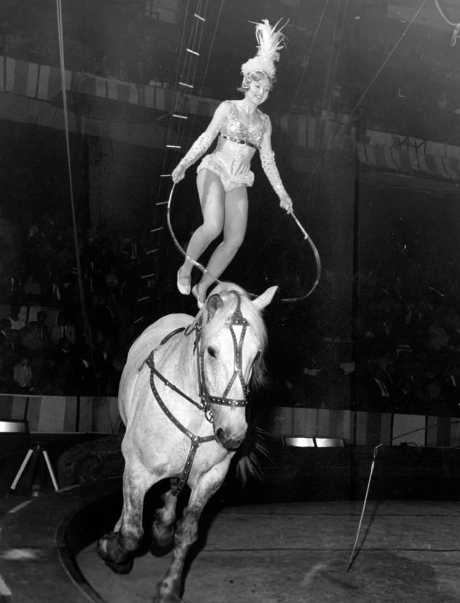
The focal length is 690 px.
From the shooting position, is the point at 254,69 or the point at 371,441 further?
the point at 371,441

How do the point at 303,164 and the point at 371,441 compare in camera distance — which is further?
the point at 371,441

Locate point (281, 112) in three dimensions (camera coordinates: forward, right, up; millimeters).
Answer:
(5297, 397, 1458)

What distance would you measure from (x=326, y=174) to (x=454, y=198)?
3.03 metres

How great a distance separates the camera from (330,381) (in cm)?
731

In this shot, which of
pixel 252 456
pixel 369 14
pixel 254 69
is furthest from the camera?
pixel 369 14

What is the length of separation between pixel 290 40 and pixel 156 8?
1038 mm

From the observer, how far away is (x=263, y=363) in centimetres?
311

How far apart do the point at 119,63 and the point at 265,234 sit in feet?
5.72

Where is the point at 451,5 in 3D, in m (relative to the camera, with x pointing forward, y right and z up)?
(5.72, 1.84, 2.47)

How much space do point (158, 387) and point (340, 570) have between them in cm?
162

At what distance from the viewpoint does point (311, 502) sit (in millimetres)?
6301

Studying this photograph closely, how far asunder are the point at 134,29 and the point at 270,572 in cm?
393

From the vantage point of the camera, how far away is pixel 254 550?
4305 millimetres

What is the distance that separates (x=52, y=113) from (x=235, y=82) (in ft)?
5.82

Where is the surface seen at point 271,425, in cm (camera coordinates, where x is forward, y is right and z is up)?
(708, 43, -128)

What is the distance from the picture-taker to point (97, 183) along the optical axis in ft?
17.7

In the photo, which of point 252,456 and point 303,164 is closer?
point 252,456

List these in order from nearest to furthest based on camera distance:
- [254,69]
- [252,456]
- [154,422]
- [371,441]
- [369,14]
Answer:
[154,422], [252,456], [254,69], [369,14], [371,441]

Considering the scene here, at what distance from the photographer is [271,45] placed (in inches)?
188

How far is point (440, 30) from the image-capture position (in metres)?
5.87

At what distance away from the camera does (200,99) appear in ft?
16.3

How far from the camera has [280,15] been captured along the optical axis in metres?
5.16
